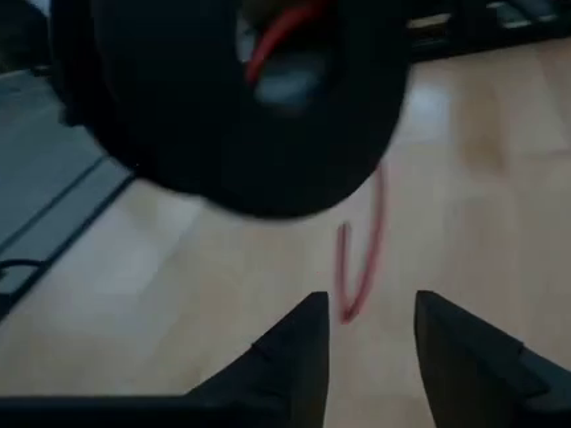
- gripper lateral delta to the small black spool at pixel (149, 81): 3.9 centimeters left.
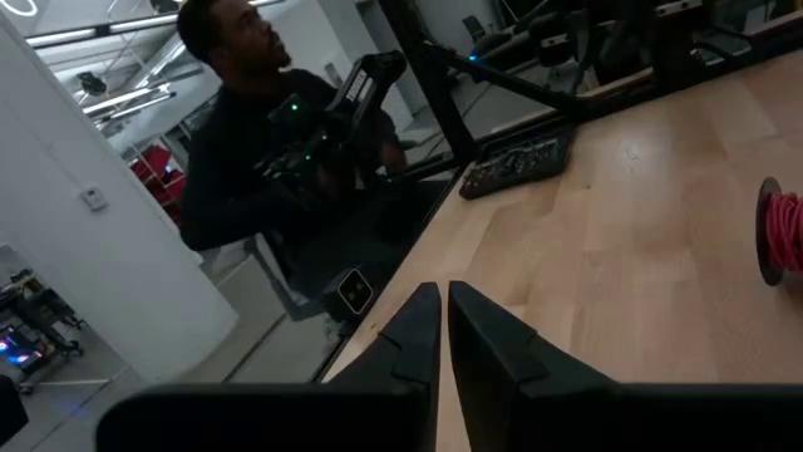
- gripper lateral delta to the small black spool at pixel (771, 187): 22.1 centimeters right.
